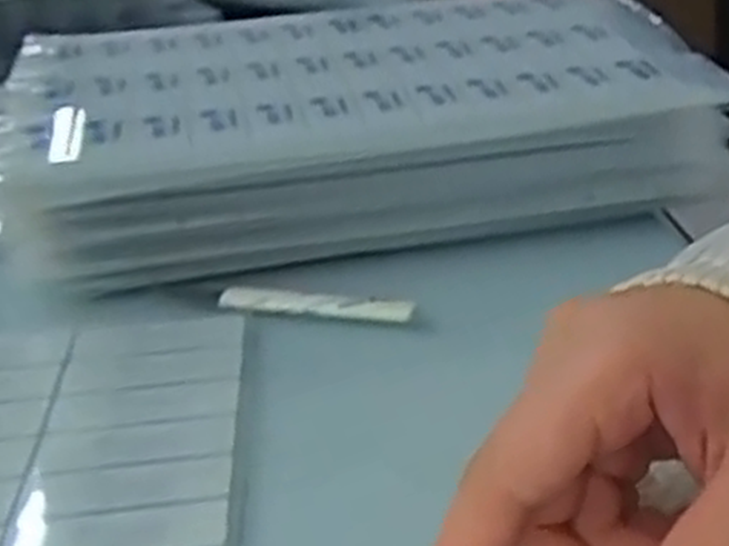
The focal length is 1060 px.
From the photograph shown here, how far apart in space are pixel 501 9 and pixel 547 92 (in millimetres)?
129

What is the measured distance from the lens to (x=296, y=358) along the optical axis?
14.89 inches

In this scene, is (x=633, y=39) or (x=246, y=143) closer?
(x=246, y=143)

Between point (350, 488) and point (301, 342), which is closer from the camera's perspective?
point (350, 488)

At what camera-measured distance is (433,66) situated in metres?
0.47

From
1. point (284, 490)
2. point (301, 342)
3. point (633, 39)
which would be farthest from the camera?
point (633, 39)

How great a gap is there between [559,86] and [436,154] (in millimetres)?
65

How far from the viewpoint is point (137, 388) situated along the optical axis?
36.3cm

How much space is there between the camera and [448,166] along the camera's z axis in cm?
41.7

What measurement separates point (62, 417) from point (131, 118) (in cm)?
13.9

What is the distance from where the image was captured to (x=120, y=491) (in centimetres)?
31.6

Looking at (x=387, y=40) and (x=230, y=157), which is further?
(x=387, y=40)

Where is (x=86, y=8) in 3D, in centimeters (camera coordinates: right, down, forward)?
(-15.8, -15.1, 66.1)

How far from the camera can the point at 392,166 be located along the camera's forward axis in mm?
414

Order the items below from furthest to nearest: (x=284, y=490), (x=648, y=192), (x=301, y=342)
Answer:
(x=648, y=192) > (x=301, y=342) > (x=284, y=490)

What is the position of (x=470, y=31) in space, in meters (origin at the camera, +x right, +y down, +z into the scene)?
(0.052, -0.114, 0.520)

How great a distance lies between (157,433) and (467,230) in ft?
0.53

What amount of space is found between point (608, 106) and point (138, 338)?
0.20m

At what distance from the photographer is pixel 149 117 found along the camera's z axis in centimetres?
44.3

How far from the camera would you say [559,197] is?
433 millimetres

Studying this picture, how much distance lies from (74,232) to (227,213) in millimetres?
56

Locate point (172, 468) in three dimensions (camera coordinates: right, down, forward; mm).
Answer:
(-57, 60, 323)

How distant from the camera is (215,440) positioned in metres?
0.33
